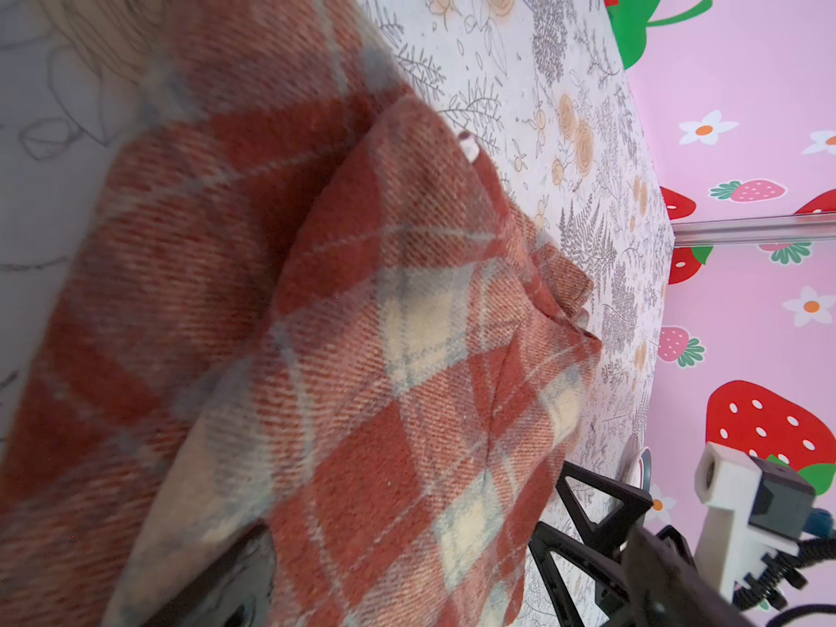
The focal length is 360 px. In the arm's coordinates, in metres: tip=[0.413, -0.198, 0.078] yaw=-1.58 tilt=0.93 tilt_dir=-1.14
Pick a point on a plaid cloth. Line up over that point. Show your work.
Plaid cloth: at (317, 360)
Spot straight below the gripper: (358, 498)
Offset right in the picture ~ -0.014 m
Offset up in the picture ~ 0.045 m
Picture right, in the arm's axes = (cos(yaw), sin(yaw)) = (cos(-1.58), sin(-1.58)) = (-0.009, -1.000)
Picture up, in the arm's axes = (-sin(yaw), cos(yaw)) = (1.000, -0.009)
Move = offset right * picture right + offset up * picture up = -0.014 * (-0.009, -1.000) + 0.045 * (1.000, -0.009) = (0.045, 0.014) m
Goal = tip + move = (0.413, -0.198) + (0.045, 0.014) = (0.458, -0.184) m
Length of the move = sqrt(0.045**2 + 0.014**2) = 0.047 m
Lined up before moving (within 0.02 m)? 0.047 >= 0.02, so no
